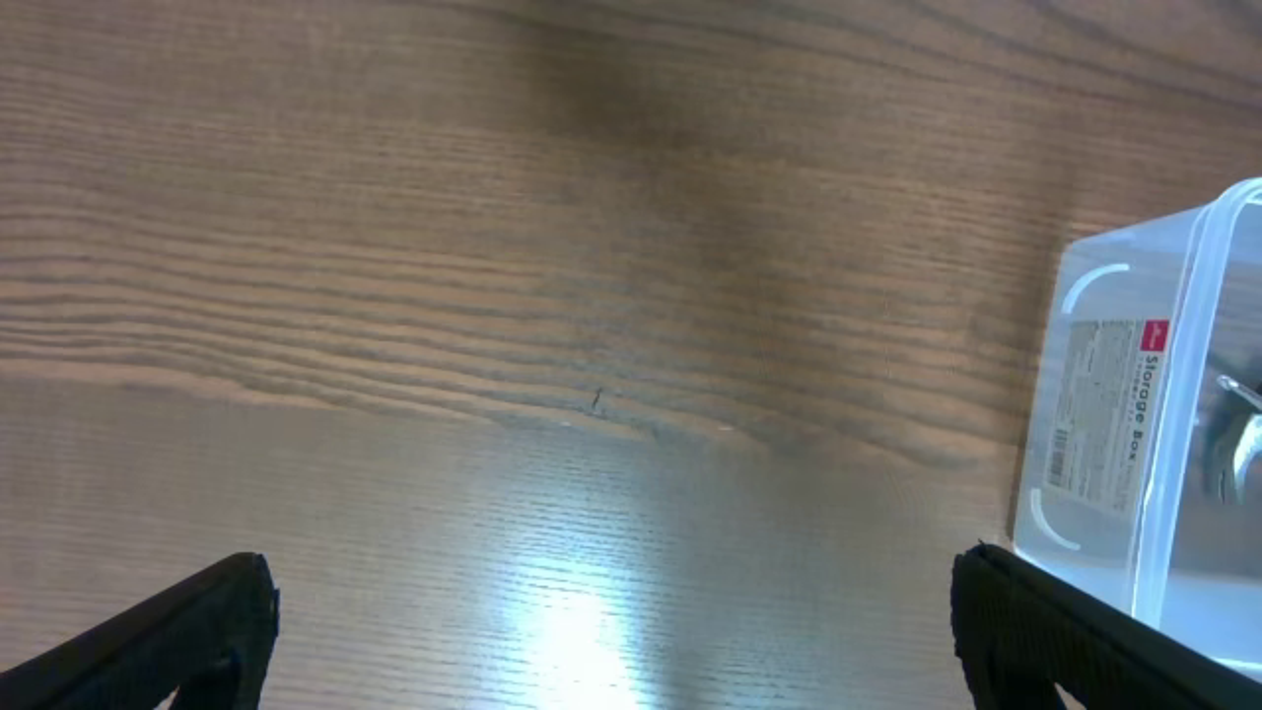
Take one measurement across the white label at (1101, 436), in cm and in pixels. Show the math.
Actual span: about 7.5 cm
Edges: (1089, 502), (1123, 320)
Span in the image = sqrt((1123 - 1089)^2 + (502 - 320)^2) = 185 px
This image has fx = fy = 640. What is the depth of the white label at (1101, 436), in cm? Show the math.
Distance = focal length * actual span / span in the image = 640 * 7.5 / 185 = 25.9 cm
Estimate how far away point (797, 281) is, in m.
0.317
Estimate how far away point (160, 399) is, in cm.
31.5
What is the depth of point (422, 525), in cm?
32.1
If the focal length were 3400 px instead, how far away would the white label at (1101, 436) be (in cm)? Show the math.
Distance = focal length * actual span / span in the image = 3400 * 7.5 / 185 = 137.8 cm
